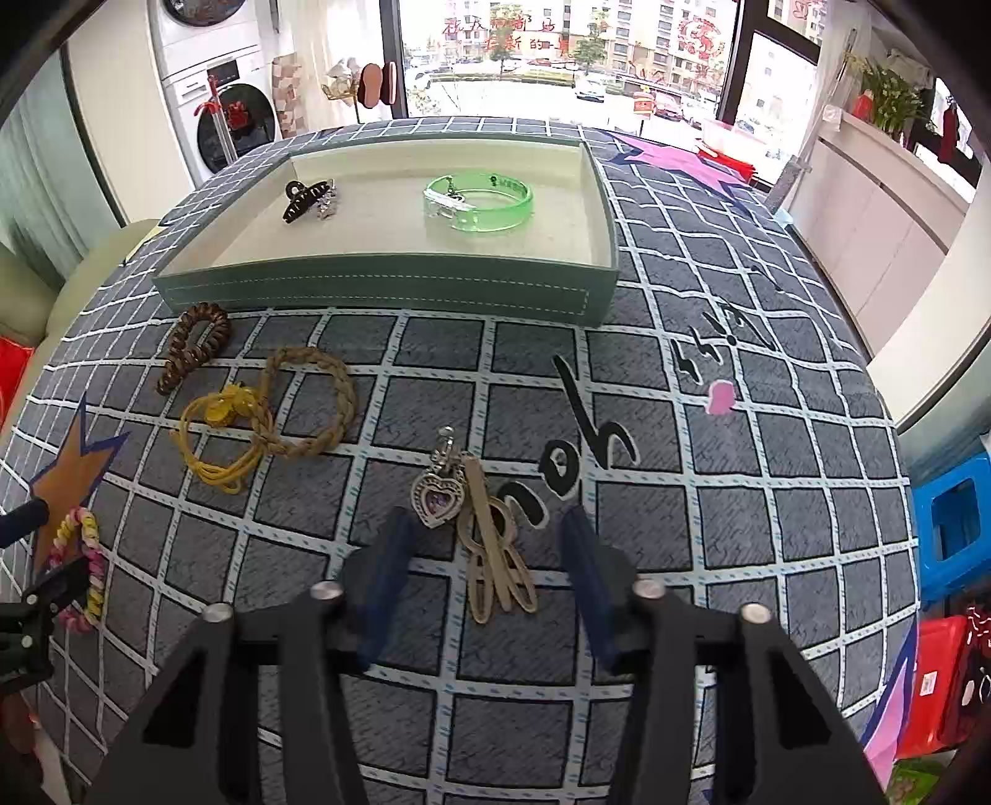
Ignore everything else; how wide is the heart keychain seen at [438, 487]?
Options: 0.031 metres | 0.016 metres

0.016 metres

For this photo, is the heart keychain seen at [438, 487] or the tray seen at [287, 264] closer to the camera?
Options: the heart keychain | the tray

the heart keychain

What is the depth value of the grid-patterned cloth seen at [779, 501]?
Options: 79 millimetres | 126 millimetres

126 millimetres

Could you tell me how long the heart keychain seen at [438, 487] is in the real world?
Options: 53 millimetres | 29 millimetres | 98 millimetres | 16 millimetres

29 millimetres

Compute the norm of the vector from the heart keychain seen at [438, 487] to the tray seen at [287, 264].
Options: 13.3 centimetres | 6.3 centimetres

13.3 centimetres

